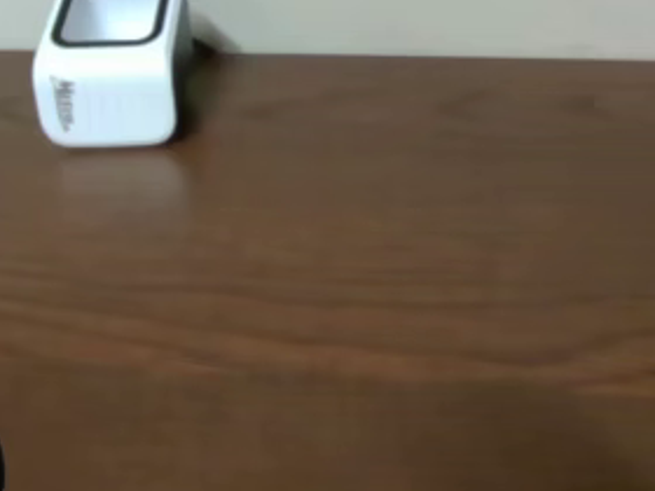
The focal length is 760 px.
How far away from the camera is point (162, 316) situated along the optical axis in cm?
36.5

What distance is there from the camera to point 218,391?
1.069 feet

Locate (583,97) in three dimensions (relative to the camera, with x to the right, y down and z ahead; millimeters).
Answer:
(183, -106, 527)

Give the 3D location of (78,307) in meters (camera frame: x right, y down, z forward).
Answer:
(-0.119, 0.029, 0.373)

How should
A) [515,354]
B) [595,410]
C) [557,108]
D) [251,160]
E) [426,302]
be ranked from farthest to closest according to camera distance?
[557,108] > [251,160] > [426,302] > [515,354] > [595,410]

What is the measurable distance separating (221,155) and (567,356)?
0.25 m

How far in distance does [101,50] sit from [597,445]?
0.36m

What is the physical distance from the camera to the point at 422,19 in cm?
57.7

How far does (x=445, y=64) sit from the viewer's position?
22.91 inches

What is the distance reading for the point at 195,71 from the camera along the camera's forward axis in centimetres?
59.0

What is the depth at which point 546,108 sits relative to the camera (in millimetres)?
516

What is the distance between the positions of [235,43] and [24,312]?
317 mm

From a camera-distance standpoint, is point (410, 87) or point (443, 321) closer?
point (443, 321)

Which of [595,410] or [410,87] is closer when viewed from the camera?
[595,410]

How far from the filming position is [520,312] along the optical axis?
0.35m

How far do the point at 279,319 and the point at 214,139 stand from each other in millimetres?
183

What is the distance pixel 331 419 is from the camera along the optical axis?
311 millimetres

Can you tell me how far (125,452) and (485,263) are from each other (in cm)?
19.1

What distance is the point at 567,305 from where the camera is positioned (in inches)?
14.00

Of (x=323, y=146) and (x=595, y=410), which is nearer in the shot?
(x=595, y=410)

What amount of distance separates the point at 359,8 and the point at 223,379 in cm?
35.2

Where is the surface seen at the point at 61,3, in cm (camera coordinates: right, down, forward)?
(-17.6, -16.1, 49.8)

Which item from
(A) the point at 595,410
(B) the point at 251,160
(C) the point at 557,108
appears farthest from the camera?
(C) the point at 557,108
